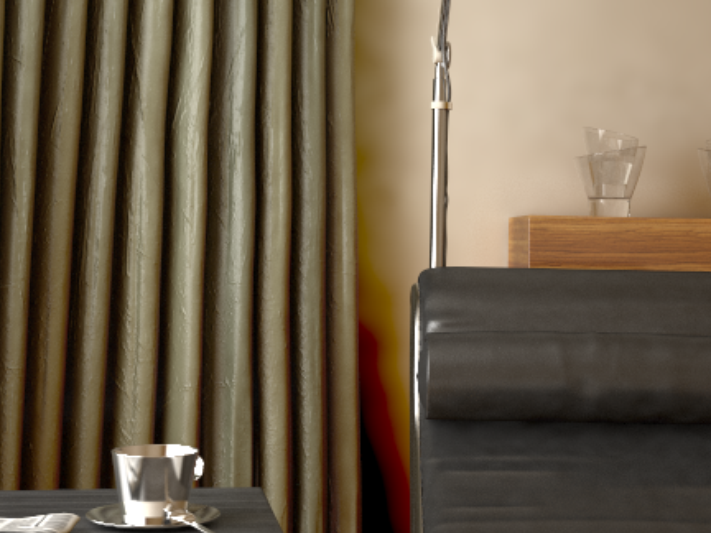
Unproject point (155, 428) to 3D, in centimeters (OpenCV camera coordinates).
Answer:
(-39, 32, 292)

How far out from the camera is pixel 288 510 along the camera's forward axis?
2.99 m

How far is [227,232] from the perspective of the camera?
2941 mm

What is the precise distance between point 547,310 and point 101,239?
904mm

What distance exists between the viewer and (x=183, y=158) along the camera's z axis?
287 cm

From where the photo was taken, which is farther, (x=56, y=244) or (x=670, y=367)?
(x=56, y=244)

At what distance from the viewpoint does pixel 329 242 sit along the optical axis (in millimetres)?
3118

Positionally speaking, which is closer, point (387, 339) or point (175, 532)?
point (175, 532)

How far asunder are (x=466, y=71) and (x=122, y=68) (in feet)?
3.01

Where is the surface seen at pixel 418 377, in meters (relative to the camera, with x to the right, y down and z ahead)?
(0.10, 0.17, 2.20)

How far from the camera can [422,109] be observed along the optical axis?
335 cm

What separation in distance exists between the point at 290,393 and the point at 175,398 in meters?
0.25

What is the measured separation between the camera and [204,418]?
2.95 meters

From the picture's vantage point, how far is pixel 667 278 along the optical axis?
240 centimetres

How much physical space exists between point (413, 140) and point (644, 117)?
54cm

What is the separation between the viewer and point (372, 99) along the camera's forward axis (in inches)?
132

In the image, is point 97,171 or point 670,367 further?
point 97,171

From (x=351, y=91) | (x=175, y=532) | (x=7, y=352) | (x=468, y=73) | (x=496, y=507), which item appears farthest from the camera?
(x=468, y=73)

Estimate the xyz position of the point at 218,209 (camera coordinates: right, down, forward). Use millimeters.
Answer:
(-276, -116, 2946)

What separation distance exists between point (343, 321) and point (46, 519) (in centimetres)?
158

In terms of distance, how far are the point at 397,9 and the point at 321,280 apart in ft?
2.33

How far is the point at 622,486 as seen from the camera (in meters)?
2.12

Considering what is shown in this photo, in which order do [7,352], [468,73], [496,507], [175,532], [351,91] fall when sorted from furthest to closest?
[468,73]
[351,91]
[7,352]
[496,507]
[175,532]
